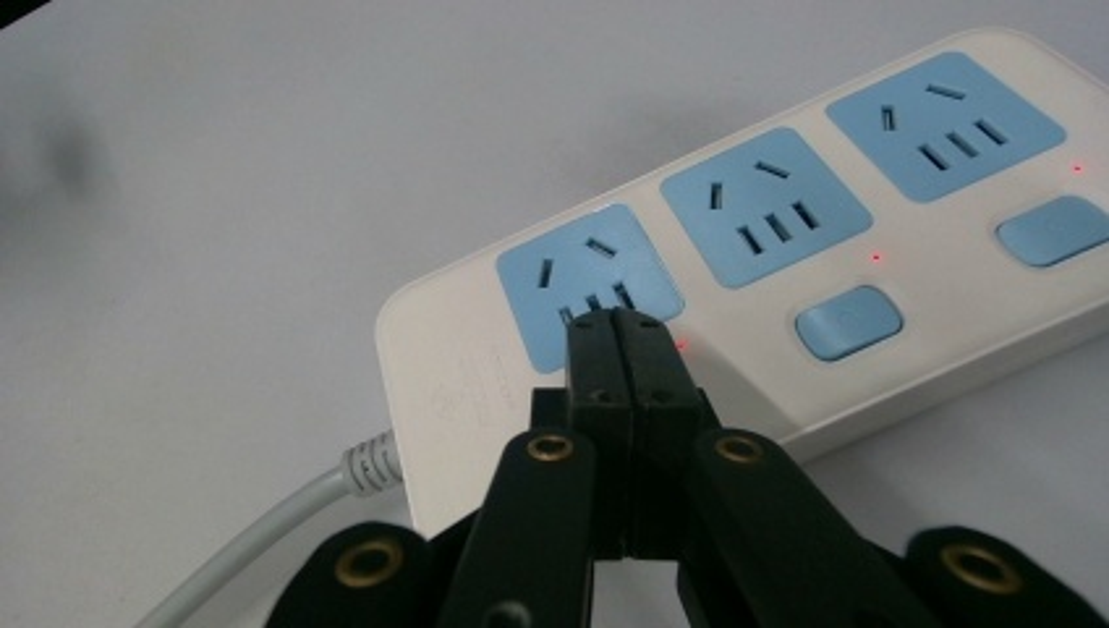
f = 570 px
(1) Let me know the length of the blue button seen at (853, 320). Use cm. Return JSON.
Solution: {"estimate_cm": 1.8}
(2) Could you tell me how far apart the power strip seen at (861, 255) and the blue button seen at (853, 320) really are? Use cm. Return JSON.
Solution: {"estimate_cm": 1.5}
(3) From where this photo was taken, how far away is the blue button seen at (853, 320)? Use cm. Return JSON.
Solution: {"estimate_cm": 10.7}
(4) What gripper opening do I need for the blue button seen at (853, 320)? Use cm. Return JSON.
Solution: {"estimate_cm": 1.1}
